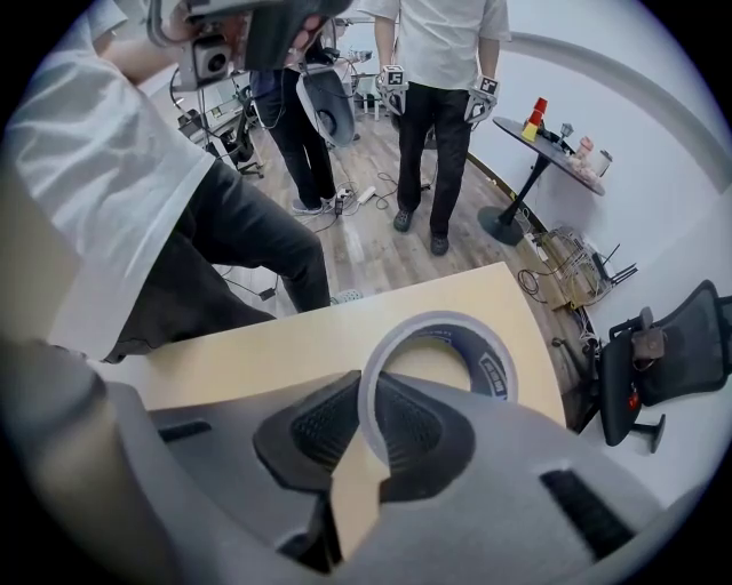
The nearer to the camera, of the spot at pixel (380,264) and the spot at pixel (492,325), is the spot at pixel (492,325).
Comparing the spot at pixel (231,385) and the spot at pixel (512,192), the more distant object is the spot at pixel (512,192).
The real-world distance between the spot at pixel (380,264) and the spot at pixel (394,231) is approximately 294 mm.
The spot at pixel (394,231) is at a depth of 1171 mm.
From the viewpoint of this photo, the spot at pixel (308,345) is 144 mm away.
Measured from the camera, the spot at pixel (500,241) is 1109 mm away.
